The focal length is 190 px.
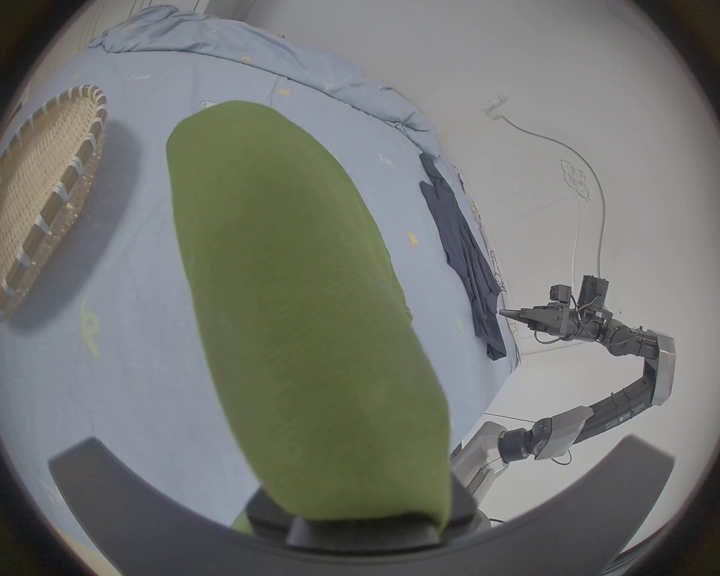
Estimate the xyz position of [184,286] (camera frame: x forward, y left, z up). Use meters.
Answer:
(0.141, 0.164, 0.002)

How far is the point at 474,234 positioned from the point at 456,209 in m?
0.181

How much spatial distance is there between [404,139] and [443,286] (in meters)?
0.621

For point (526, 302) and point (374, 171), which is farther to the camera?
point (526, 302)

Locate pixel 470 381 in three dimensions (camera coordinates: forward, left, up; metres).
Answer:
(0.401, -0.265, -0.226)

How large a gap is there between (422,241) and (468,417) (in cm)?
42.8

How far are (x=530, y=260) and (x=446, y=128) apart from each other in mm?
1054

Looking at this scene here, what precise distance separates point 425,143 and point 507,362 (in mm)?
971

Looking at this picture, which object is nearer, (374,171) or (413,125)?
(374,171)

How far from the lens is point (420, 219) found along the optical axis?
18.49 inches

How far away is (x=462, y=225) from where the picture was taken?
65.6 cm

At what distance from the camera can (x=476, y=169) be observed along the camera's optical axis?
0.898 meters

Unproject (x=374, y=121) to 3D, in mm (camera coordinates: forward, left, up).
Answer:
(534, -49, 568)

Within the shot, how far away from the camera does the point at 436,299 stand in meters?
0.399

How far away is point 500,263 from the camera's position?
813 mm

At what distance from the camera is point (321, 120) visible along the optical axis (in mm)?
349

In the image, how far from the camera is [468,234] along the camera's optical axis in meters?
0.672

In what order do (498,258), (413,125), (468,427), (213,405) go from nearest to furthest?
1. (213,405)
2. (468,427)
3. (413,125)
4. (498,258)

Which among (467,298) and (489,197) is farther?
(489,197)

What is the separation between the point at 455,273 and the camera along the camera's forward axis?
50.4 centimetres

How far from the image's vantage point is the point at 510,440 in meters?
0.318

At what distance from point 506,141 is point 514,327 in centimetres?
97.4

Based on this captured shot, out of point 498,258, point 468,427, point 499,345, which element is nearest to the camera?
point 468,427
